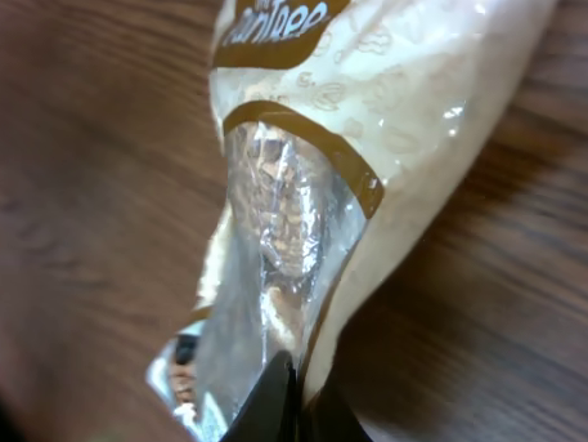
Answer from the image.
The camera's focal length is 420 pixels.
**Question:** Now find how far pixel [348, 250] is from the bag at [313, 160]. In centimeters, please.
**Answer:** 2.1 cm

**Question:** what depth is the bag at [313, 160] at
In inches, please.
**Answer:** 3.6 in

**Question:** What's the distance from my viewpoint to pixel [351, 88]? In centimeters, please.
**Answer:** 9.3 cm

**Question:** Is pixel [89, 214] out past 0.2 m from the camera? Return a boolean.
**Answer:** True

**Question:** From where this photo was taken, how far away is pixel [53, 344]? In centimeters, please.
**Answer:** 31.4 cm

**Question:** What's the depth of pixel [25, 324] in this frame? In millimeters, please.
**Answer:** 338 mm

